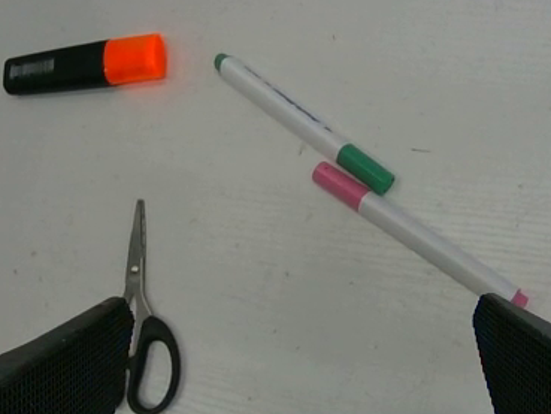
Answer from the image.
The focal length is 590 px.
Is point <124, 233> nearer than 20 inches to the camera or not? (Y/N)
Y

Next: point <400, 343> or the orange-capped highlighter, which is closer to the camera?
point <400, 343>

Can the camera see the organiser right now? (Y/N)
N

